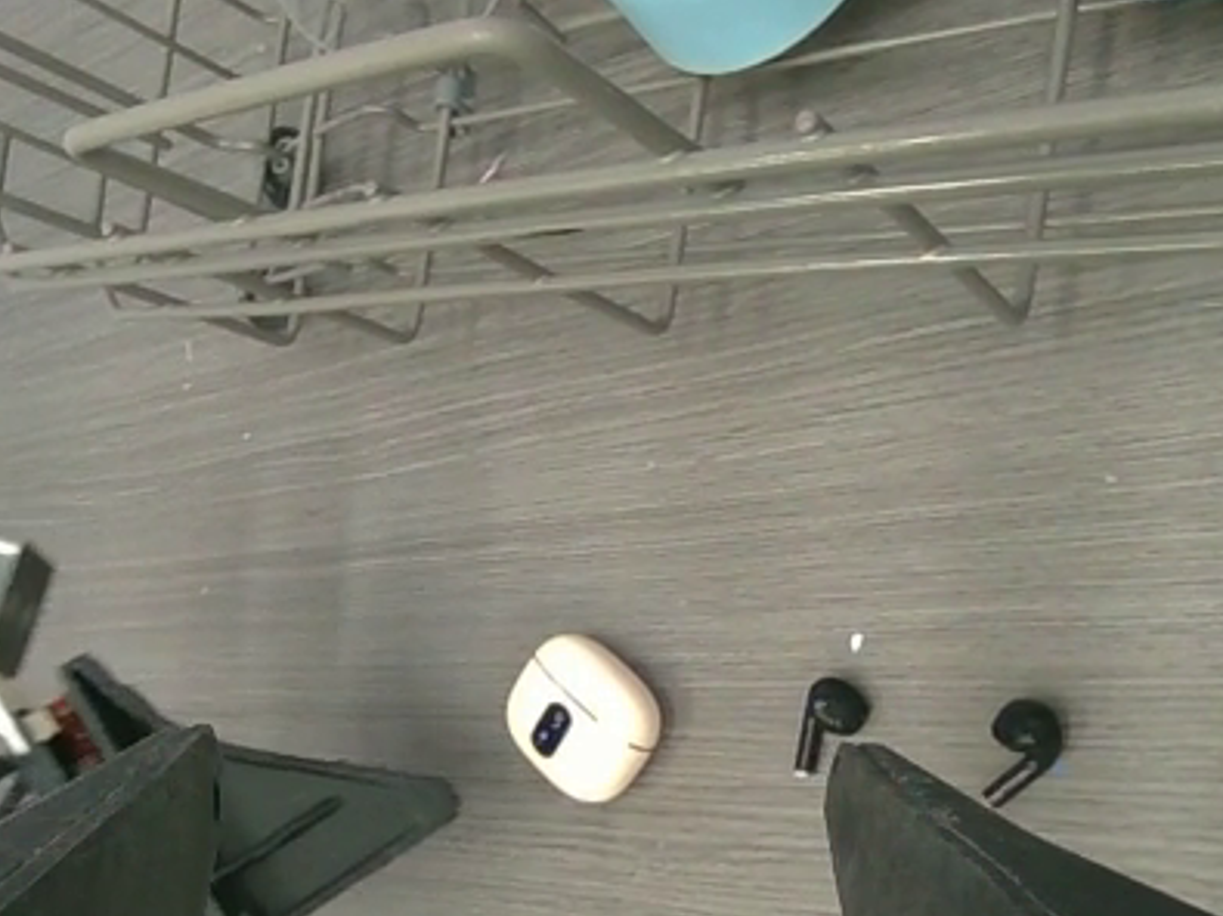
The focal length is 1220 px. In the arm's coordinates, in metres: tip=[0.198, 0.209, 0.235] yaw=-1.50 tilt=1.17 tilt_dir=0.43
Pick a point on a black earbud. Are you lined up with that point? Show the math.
Black earbud: at (1026, 725)
Going straight down, the gripper lands at: (1062, 810)
Error right in the image ≈ -0.005 m
Error up in the image ≈ 0.022 m
Image right, in the arm's axes = (cos(yaw), sin(yaw)) = (cos(-1.50), sin(-1.50)) = (0.071, -0.997)
Image up, in the arm's axes = (-sin(yaw), cos(yaw)) = (0.997, 0.071)
Move = error right × image right + error up × image up = -0.005 × (0.071, -0.997) + 0.022 × (0.997, 0.071) = (0.022, 0.007) m
Target = tip + move = (0.198, 0.209) + (0.022, 0.007) = (0.220, 0.216) m
Distance to move = √(0.022² + 0.007²) = 0.023 m
Lined up (within 0.02 m)? 0.023 ≥ 0.02, so no
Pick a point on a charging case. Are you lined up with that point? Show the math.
Charging case: at (580, 704)
Going straight down, the gripper lands at: (1062, 810)
Error right in the image ≈ -0.136 m
Error up in the image ≈ 0.034 m
Image right, in the arm's axes = (cos(yaw), sin(yaw)) = (cos(-1.50), sin(-1.50)) = (0.071, -0.997)
Image up, in the arm's axes = (-sin(yaw), cos(yaw)) = (0.997, 0.071)
Move = error right × image right + error up × image up = -0.136 × (0.071, -0.997) + 0.034 × (0.997, 0.071) = (0.024, 0.138) m
Target = tip + move = (0.198, 0.209) + (0.024, 0.138) = (0.222, 0.347) m
Distance to move = √(0.024² + 0.138²) = 0.140 m
Lined up (within 0.02 m)? 0.140 ≥ 0.02, so no
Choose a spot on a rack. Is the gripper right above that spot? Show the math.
Rack: at (326, 146)
Going straight down, the gripper lands at: (1062, 810)
Error right in the image ≈ -0.279 m
Error up in the image ≈ 0.283 m
Image right, in the arm's axes = (cos(yaw), sin(yaw)) = (cos(-1.50), sin(-1.50)) = (0.071, -0.997)
Image up, in the arm's axes = (-sin(yaw), cos(yaw)) = (0.997, 0.071)
Move = error right × image right + error up × image up = -0.279 × (0.071, -0.997) + 0.283 × (0.997, 0.071) = (0.262, 0.298) m
Target = tip + move = (0.198, 0.209) + (0.262, 0.298) = (0.460, 0.507) m
Distance to move = √(0.262² + 0.298²) = 0.397 m
Lined up (within 0.02 m)? 0.397 ≥ 0.02, so no
